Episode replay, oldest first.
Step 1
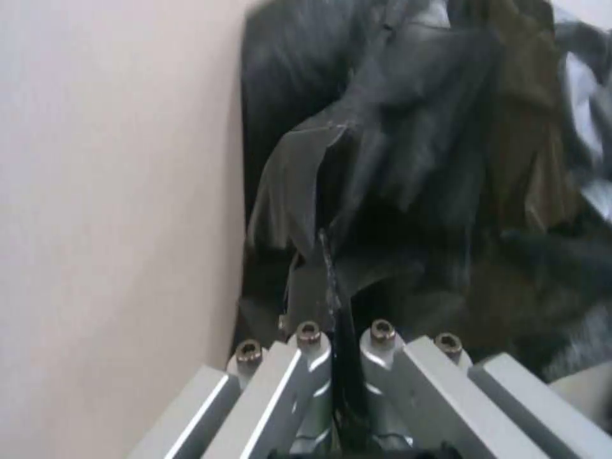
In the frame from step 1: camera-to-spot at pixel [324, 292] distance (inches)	4.7
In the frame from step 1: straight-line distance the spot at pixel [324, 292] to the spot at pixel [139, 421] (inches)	12.7
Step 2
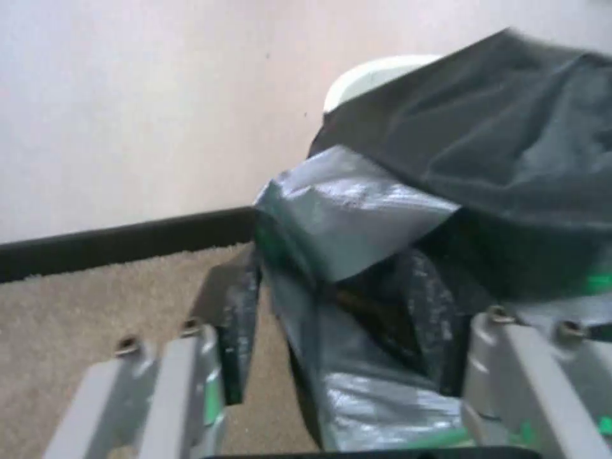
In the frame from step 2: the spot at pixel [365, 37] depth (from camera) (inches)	17.9
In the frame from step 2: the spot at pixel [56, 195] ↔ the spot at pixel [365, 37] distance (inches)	19.0
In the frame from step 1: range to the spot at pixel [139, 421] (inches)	13.3
